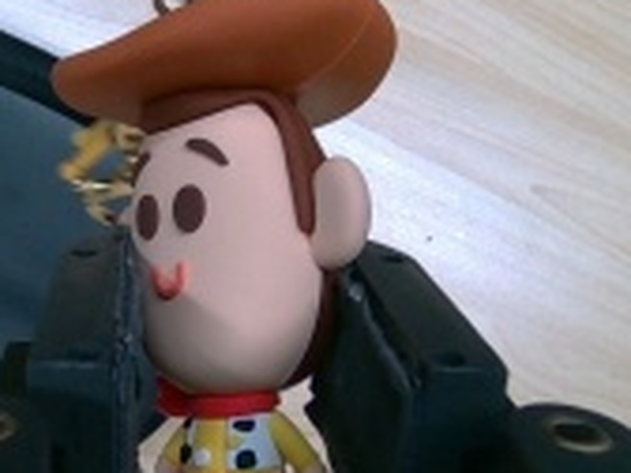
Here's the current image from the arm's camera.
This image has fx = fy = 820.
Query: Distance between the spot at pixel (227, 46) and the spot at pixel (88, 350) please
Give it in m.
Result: 0.038 m
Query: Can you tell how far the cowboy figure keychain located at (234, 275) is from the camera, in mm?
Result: 92 mm
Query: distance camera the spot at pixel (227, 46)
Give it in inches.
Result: 3.6 in
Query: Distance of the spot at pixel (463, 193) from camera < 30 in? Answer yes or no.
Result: yes
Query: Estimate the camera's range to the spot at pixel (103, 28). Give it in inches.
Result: 12.9 in
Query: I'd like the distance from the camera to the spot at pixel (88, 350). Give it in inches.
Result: 2.9 in
